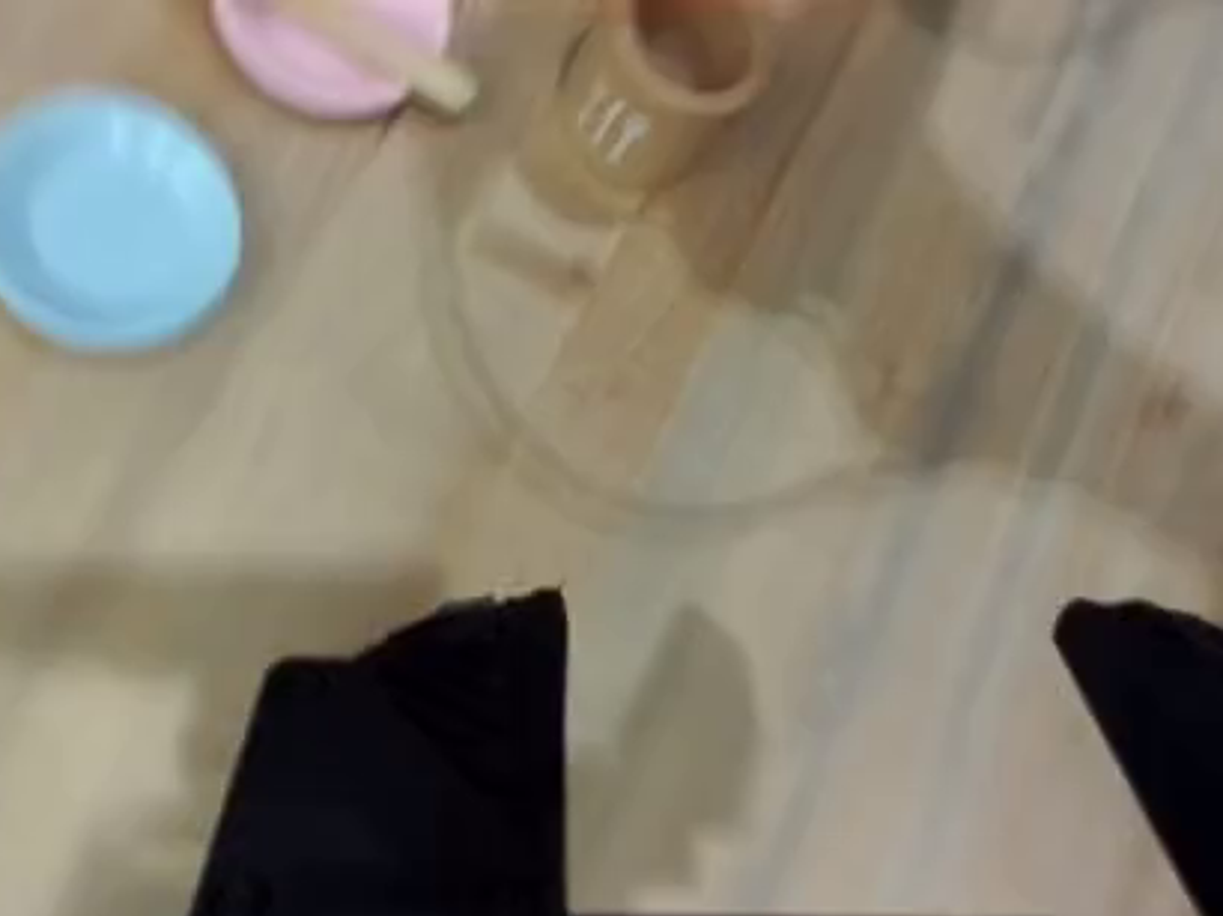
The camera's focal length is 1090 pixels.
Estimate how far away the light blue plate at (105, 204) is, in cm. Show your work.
Physical span ~ 8.3 cm
Edges: (104, 91), (104, 350)
Apparent span = 350 - 91 = 259 px
Distance = focal length * physical span / apparent span = 1090 * 8.3 / 259 = 34.9 cm
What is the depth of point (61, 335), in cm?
33.3
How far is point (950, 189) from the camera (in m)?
0.450
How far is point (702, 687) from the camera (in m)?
0.389
